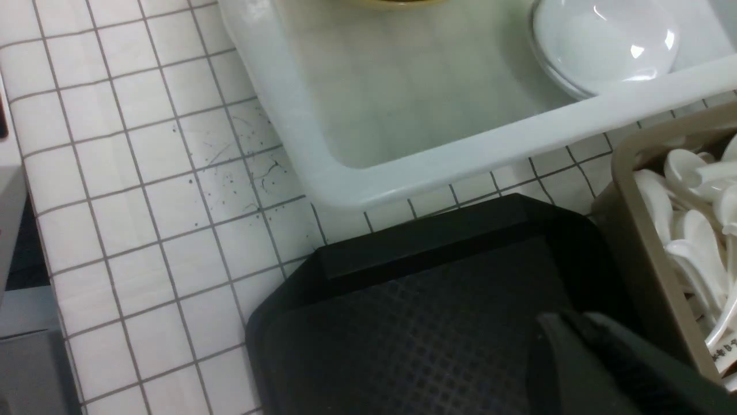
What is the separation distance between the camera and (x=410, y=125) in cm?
45.4

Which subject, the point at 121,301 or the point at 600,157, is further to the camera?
the point at 600,157

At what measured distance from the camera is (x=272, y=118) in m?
0.298

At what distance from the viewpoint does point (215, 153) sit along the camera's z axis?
42.3 centimetres

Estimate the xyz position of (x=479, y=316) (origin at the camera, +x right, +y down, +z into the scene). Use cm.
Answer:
(8.1, 8.0, 42.1)

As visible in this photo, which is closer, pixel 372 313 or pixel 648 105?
pixel 648 105

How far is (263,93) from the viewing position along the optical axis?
0.296 metres

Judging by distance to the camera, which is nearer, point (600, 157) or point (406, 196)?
point (406, 196)

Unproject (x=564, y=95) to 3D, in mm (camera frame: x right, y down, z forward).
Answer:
(172, -113, 486)

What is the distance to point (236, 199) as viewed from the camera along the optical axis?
0.416 meters

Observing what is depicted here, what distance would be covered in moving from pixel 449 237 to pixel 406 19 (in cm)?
21.5

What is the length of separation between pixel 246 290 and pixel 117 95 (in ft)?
0.624

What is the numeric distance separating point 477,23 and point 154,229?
340 mm

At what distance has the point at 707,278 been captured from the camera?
0.389 metres

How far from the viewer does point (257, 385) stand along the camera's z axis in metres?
0.377

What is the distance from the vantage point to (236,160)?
0.425m

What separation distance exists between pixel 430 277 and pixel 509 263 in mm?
69

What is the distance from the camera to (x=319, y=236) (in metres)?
0.419

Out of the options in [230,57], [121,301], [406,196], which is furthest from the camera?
[230,57]

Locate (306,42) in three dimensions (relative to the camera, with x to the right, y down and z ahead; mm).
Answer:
(-64, -154, 461)

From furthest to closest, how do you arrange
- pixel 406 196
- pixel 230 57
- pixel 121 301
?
pixel 230 57 > pixel 121 301 > pixel 406 196

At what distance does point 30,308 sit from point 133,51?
0.406 m

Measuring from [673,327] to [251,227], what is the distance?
1.045 feet
